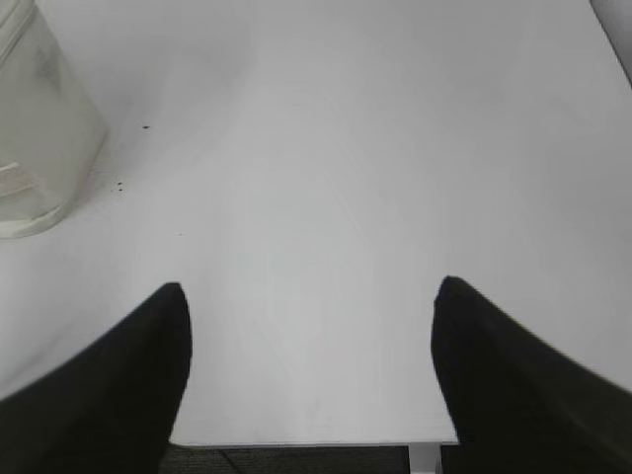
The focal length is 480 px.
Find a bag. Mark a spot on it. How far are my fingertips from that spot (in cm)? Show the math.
Where the fingertips would meet: at (313, 320), depth ≈ 12.1 cm
Bag: at (36, 129), depth ≈ 34.1 cm
Forward = object depth - fingertip depth = 34.1 - 12.1 = 22.0 cm
Right of the fingertips ≈ -19.5 cm
Down from the fingertips ≈ -8.8 cm
Straight-line distance = √(forward² + right² + down²) = √(22.0² + (-19.5)² + (-8.8)²) = 30.7 cm
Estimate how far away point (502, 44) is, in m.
0.480
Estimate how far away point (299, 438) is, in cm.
30.5
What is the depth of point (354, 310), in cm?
34.6
